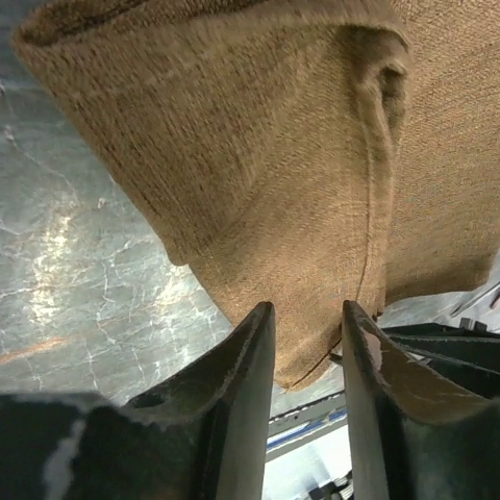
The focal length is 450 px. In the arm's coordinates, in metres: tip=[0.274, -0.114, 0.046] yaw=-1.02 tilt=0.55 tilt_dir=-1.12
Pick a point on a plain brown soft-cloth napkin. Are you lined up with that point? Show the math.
Plain brown soft-cloth napkin: at (313, 130)
Spot straight below the gripper: (263, 245)
Gap right in the image ≈ 0.023 m
Gap up in the image ≈ 0.041 m
Image right, in the arm's axes = (cos(yaw), sin(yaw)) = (cos(-1.02), sin(-1.02)) = (0.523, -0.852)
Image up, in the arm's axes = (-sin(yaw), cos(yaw)) = (0.852, 0.523)
Move = gap right × image right + gap up × image up = 0.023 × (0.523, -0.852) + 0.041 × (0.852, 0.523) = (0.047, 0.002) m
Goal = tip + move = (0.274, -0.114) + (0.047, 0.002) = (0.321, -0.112) m
Length of the move = √(0.047² + 0.002²) = 0.047 m
Lined up (within 0.02 m)? 0.047 ≥ 0.02, so no
